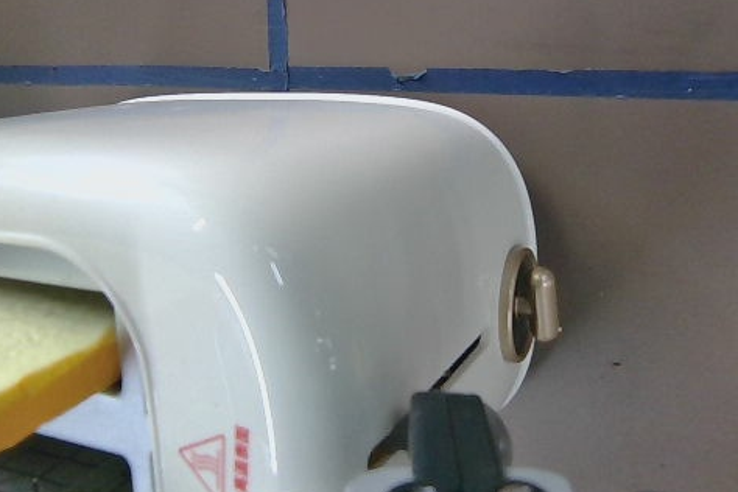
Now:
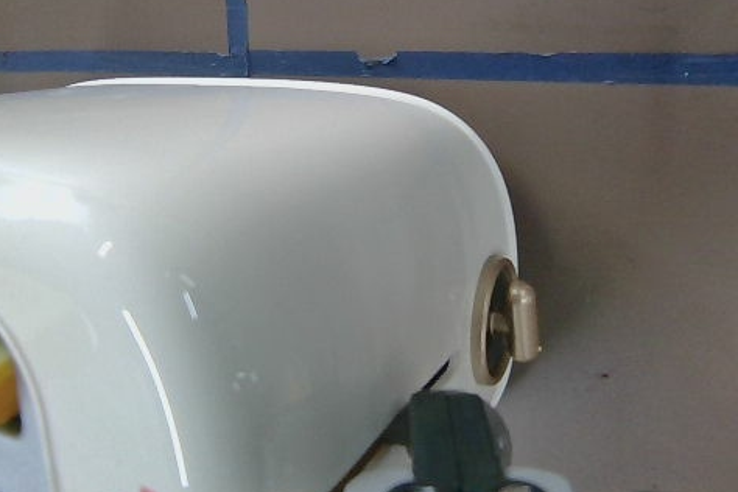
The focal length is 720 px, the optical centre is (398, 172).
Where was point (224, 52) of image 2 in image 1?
[265, 67]
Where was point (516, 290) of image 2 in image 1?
[537, 275]
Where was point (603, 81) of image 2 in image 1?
[615, 95]
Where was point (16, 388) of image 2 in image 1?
[118, 353]
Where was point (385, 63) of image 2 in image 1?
[415, 78]
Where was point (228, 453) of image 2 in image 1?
[307, 400]
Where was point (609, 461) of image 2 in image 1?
[620, 446]
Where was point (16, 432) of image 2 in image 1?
[117, 391]
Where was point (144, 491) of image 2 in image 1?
[238, 429]
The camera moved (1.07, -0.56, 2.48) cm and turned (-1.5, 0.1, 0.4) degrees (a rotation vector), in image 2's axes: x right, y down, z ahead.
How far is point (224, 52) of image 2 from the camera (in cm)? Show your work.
In image 1: (265, 67)
Lens distortion: small
Corrected for the turn = (265, 67) rotated by (1.5, -0.1, -0.4) degrees = (262, 49)
Shift in x = 262 - 224 = 38 px
Pixels from centre = 262 - 398 = -136 px
Depth = (focal length * move right - pixels from centre * move ahead) / shift = (720 * 1.07 - (-136) * 2.48) / 38 = (770.4 - (-337.28)) / 38 = 1107.68 / 38 = 29.1 cm
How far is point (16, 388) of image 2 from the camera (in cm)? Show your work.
In image 1: (118, 353)
Lens distortion: small
Corrected for the turn = (118, 353) rotated by (1.5, -0.1, -0.4) degrees = (120, 335)
Shift in x = 120 - 16 = 104 px
Pixels from centre = 120 - 398 = -278 px
Depth = (focal length * move right - pixels from centre * move ahead) / shift = (720 * 1.07 - (-278) * 2.48) / 104 = (770.4 - (-689.44)) / 104 = 1459.84 / 104 = 14.0 cm
